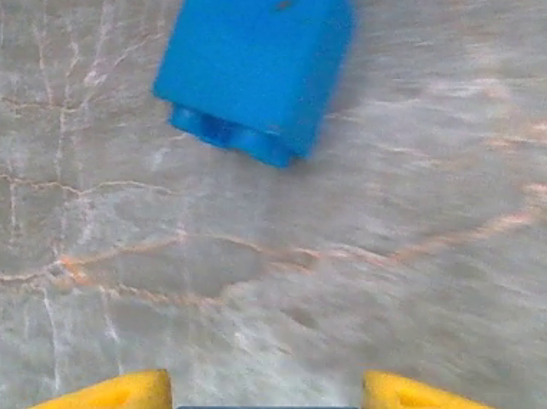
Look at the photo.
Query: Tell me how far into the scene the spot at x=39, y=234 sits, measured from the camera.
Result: 163 millimetres
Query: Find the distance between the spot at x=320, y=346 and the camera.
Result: 140 millimetres
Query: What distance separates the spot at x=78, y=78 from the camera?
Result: 164 millimetres
